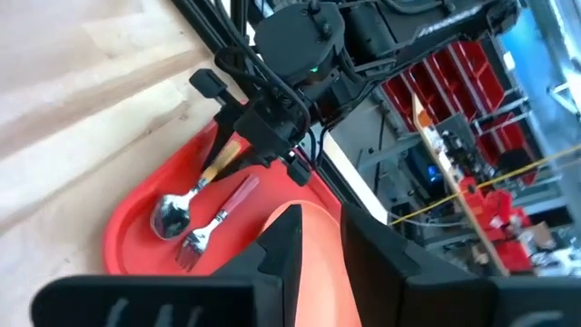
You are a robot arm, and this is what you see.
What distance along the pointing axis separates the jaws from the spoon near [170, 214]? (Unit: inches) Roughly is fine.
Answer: 6 in
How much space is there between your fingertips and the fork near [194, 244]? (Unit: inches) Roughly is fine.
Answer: 9 in
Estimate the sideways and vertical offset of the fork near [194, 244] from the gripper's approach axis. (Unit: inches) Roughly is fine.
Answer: 4 in left, 5 in down
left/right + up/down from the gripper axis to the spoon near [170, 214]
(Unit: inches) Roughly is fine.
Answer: 5 in left, 4 in down
